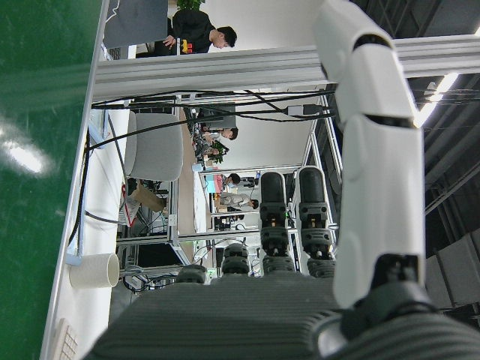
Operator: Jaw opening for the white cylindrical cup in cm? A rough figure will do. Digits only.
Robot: 8
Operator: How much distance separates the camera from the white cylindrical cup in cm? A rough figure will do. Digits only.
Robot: 85
